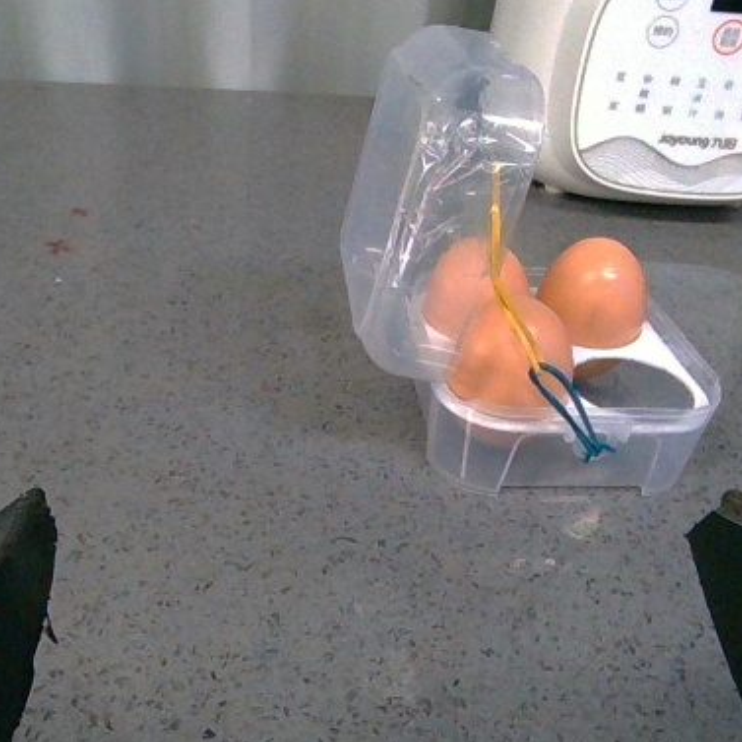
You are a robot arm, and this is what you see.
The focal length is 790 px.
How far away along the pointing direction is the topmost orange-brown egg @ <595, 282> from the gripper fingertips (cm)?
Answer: 18.5 centimeters
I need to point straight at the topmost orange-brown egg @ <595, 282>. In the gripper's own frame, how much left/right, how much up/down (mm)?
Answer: 98 millimeters to the right; 51 millimeters down
